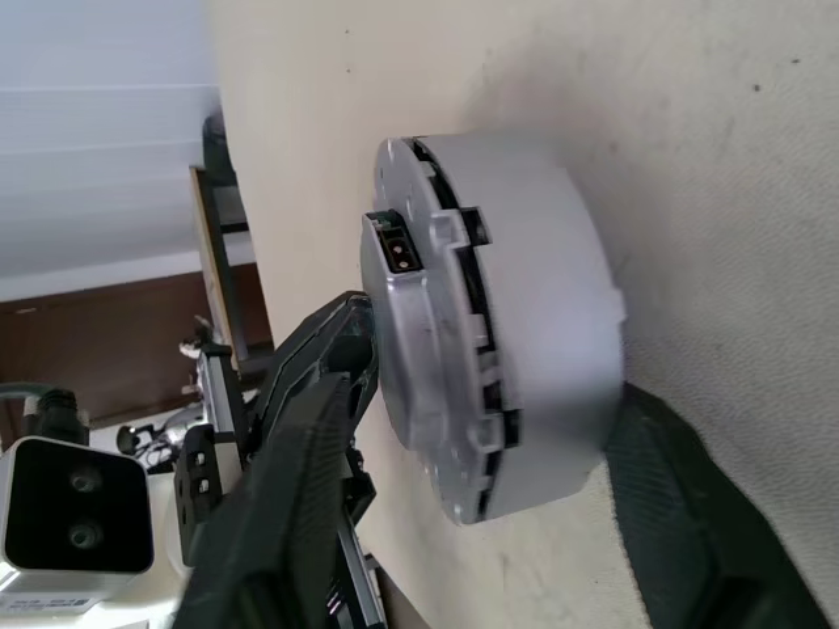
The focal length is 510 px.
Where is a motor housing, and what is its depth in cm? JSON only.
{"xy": [544, 249], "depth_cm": 8.9}
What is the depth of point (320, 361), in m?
0.144
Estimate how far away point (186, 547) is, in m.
0.155
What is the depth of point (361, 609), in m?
0.153
